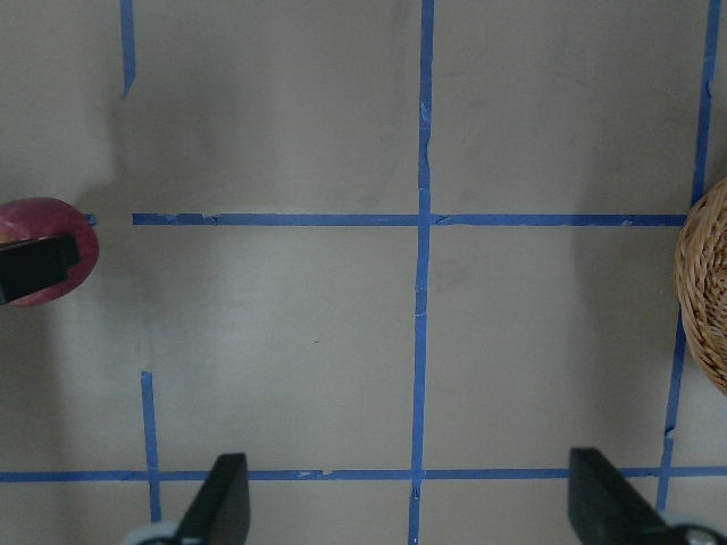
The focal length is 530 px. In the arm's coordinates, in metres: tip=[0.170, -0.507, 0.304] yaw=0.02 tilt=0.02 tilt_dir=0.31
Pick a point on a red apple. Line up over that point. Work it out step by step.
Red apple: pixel (26, 218)
Going straight down, the gripper lands at: (373, 301)
Error right in the image ≈ -0.230 m
Error up in the image ≈ 0.078 m
Image right, in the arm's axes = (cos(yaw), sin(yaw)) = (cos(0.02), sin(0.02)) = (1.000, 0.020)
Image up, in the arm's axes = (-sin(yaw), cos(yaw)) = (-0.020, 1.000)
Move = error right × image right + error up × image up = -0.230 × (1.000, 0.020) + 0.078 × (-0.020, 1.000) = (-0.232, 0.073) m
New position = tip + move = (0.170, -0.507) + (-0.232, 0.073) = (-0.062, -0.434) m
Length of the move = √((-0.232)² + 0.073²) = 0.243 m
Lined up to begin with (within 0.02 m)? 0.243 ≥ 0.02, so no
